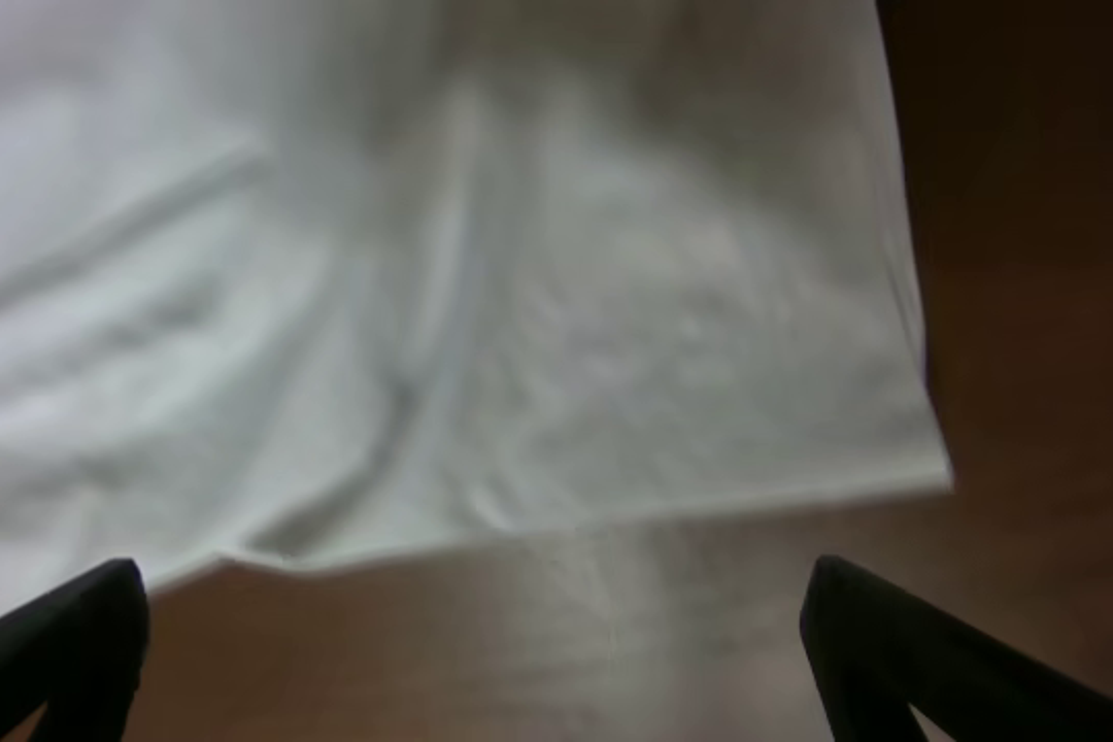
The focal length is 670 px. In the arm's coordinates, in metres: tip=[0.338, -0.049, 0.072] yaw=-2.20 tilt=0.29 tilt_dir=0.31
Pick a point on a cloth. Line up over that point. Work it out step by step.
Cloth: pixel (322, 285)
Spot straight below the gripper: (545, 423)
Offset right in the image ≈ -0.061 m
Offset up in the image ≈ 0.034 m
Image right, in the arm's axes = (cos(yaw), sin(yaw)) = (cos(-2.20), sin(-2.20)) = (-0.589, -0.808)
Image up, in the arm's axes = (-sin(yaw), cos(yaw)) = (0.808, -0.589)
Move = offset right · image right + offset up · image up = -0.061 · (-0.589, -0.808) + 0.034 · (0.808, -0.589) = (0.063, 0.029) m
Target = tip + move = (0.338, -0.049) + (0.063, 0.029) = (0.401, -0.020) m
Distance to move = √(0.063² + 0.029²) = 0.069 m
Lined up before moving (within 0.02 m)? 0.069 ≥ 0.02, so no
